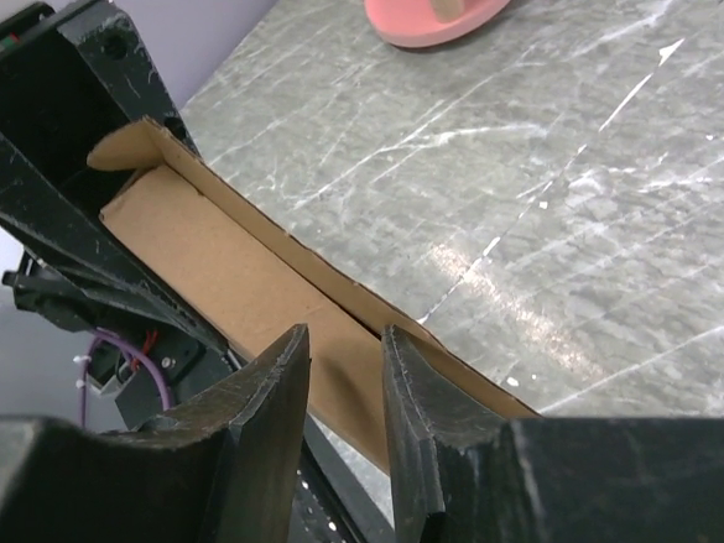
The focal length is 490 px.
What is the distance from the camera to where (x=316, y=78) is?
1.895 ft

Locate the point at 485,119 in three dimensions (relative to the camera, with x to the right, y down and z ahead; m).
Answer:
(0.113, -0.139, 0.444)

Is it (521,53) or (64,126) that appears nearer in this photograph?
(64,126)

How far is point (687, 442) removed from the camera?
0.033 m

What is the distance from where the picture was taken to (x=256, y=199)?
0.539 meters

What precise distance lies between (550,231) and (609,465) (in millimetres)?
369

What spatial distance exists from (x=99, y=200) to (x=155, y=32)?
563mm

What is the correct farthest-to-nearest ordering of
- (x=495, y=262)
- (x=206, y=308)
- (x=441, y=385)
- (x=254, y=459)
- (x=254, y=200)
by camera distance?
1. (x=254, y=200)
2. (x=495, y=262)
3. (x=206, y=308)
4. (x=441, y=385)
5. (x=254, y=459)

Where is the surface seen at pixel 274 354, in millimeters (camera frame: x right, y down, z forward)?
(-21, 20, 116)

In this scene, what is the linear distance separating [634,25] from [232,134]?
0.442 metres

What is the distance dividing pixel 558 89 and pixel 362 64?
22.7 centimetres

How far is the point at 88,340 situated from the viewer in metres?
0.567

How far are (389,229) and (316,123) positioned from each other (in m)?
0.181

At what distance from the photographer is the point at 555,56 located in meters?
0.438

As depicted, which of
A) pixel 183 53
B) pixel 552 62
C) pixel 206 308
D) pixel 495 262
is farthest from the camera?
pixel 183 53

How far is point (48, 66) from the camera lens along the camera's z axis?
16.1 cm

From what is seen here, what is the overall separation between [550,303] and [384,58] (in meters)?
0.336

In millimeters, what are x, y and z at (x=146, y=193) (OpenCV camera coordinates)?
(-74, -27, 167)

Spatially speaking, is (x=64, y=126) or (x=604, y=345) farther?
(x=604, y=345)

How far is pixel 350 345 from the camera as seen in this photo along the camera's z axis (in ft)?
0.499

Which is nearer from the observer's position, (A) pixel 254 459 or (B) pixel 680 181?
(A) pixel 254 459

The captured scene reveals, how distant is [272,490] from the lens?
0.292 feet

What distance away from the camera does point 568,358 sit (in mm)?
333
